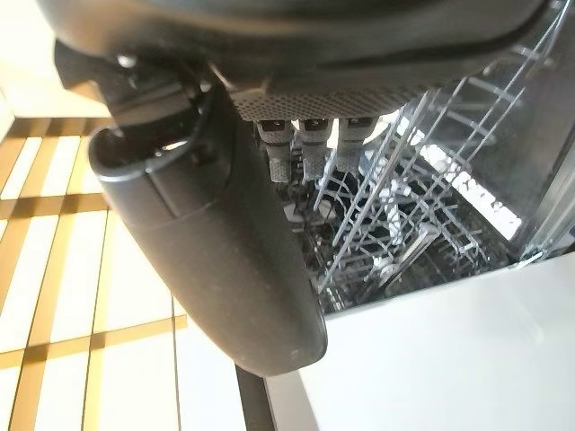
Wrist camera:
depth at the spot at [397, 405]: 12 inches
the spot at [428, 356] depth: 14 inches
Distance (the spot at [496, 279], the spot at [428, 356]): 10 inches
